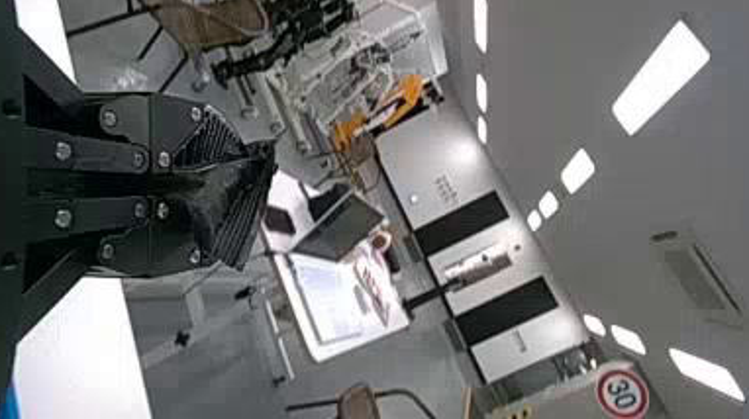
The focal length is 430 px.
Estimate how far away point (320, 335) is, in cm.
102.7
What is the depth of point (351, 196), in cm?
111.6
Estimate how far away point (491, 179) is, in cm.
870.2
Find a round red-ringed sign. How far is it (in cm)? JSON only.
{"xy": [624, 392], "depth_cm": 394.4}
